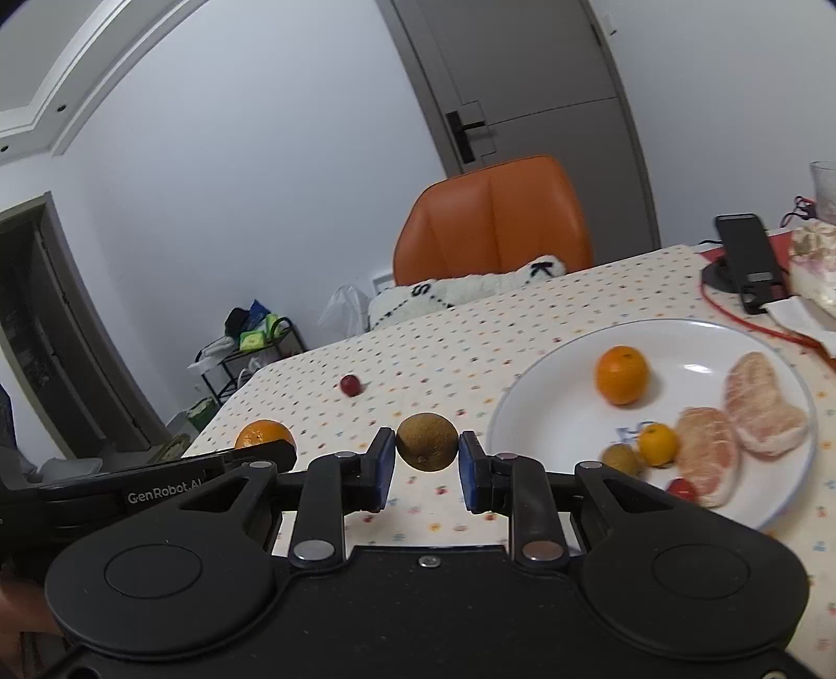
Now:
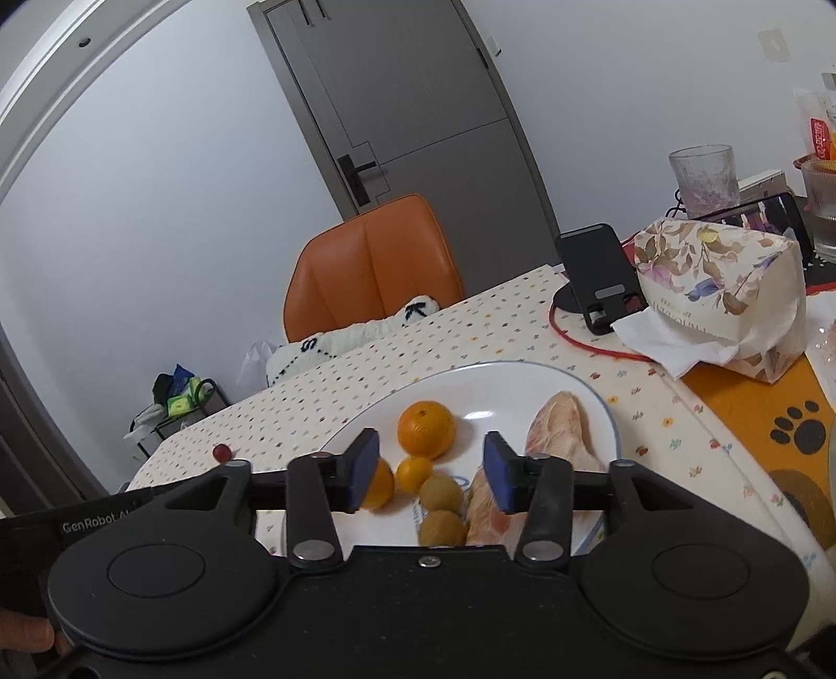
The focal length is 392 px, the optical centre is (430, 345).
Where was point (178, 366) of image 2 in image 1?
[255, 301]
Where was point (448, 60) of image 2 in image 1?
[562, 32]
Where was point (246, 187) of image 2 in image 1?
[348, 132]
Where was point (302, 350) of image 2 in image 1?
[412, 295]
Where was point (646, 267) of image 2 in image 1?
[801, 259]
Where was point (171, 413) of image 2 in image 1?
[243, 347]
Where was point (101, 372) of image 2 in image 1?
[172, 301]
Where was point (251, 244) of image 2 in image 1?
[348, 188]
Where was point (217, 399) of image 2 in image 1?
[292, 338]
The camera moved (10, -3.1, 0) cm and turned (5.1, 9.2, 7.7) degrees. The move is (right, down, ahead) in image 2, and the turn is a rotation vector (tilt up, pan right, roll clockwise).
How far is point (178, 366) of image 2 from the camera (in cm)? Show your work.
Match in image 1: (255, 301)
Lens distortion: too large to triangulate
Depth by eye ≈ 171.0 cm
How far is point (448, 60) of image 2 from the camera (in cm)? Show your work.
Match in image 1: (562, 32)
Lens distortion: too large to triangulate
Depth by eye ≈ 135.0 cm
